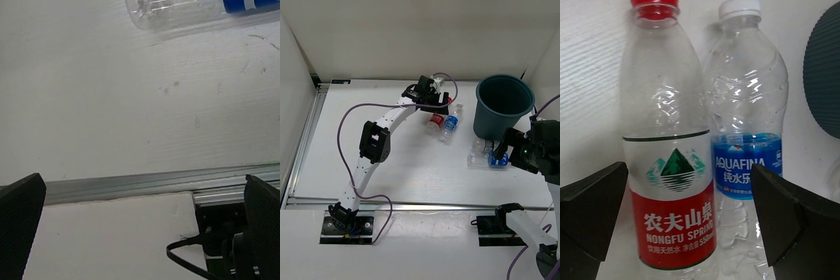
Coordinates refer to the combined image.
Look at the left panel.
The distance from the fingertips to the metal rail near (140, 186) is 30.3 centimeters.
